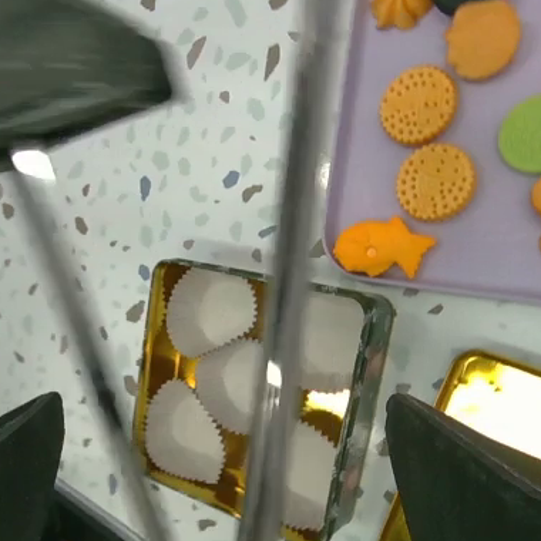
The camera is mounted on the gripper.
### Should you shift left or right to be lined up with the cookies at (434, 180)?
right

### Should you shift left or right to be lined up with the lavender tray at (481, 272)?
right

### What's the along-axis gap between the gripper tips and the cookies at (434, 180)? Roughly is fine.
8 in

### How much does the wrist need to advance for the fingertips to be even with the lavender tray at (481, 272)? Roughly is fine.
7 in

